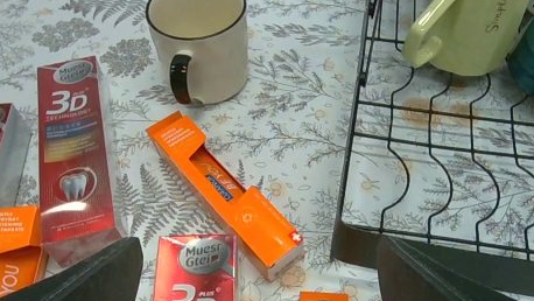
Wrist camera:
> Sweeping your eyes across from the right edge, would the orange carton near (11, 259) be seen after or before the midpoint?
after
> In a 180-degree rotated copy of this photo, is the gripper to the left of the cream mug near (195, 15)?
yes
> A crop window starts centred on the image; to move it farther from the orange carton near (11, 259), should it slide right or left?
right
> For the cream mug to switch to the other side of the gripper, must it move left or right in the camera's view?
right
